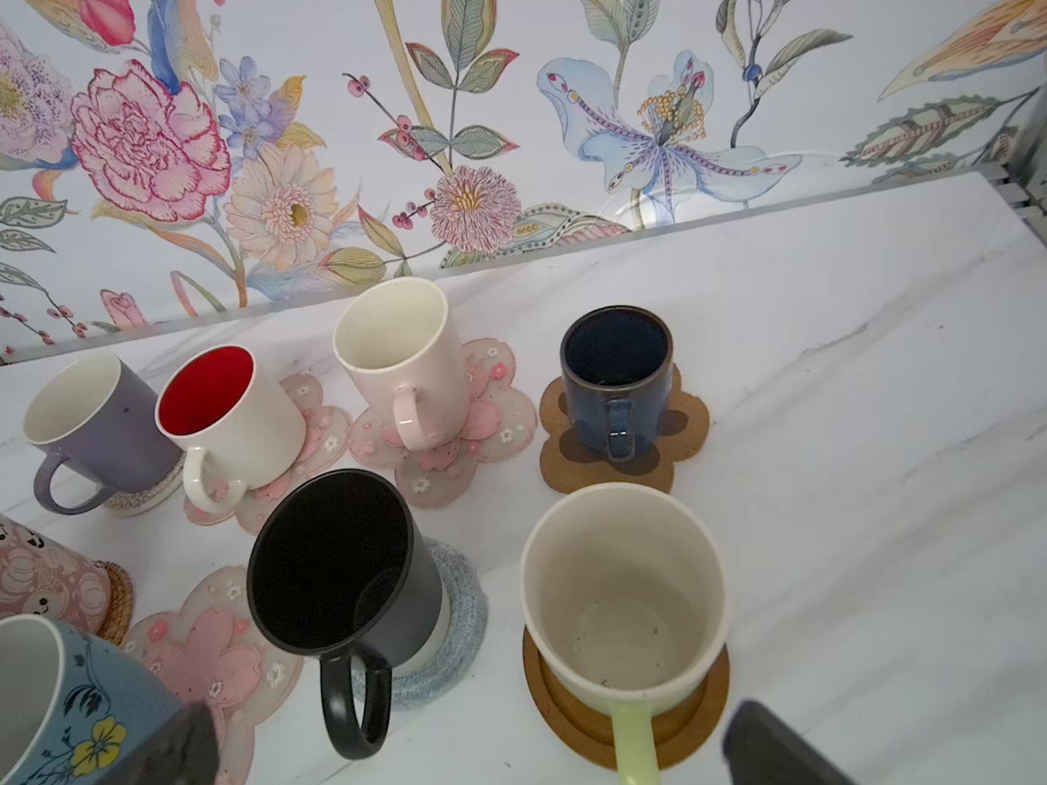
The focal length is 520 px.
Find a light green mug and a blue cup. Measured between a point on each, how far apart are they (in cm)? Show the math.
Light green mug: pixel (626, 607), depth ≈ 29.2 cm
Blue cup: pixel (616, 341), depth ≈ 32.9 cm
Gap across the image ≈ 14.8 cm
Depth gap = 32.9 - 29.2 = 3.7 cm
Total distance = √(gap across the image² + depth gap²) = √(14.8² + 3.7²) = 15.3 cm
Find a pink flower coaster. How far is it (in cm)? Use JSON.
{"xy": [436, 472], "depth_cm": 39.5}
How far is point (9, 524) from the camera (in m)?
0.34
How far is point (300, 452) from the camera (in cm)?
44.4
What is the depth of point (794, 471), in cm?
32.5
